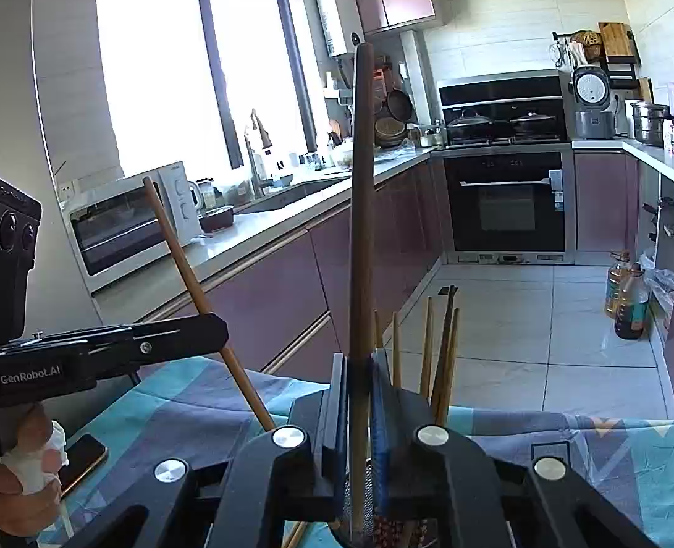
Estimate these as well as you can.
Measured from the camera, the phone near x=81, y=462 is 38 centimetres away.
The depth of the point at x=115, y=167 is 117 centimetres.
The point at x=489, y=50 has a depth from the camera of 219 centimetres.
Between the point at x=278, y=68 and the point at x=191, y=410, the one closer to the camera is the point at x=191, y=410.
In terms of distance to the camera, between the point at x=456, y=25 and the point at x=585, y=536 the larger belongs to the point at x=456, y=25.
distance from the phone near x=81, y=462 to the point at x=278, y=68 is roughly 230 centimetres
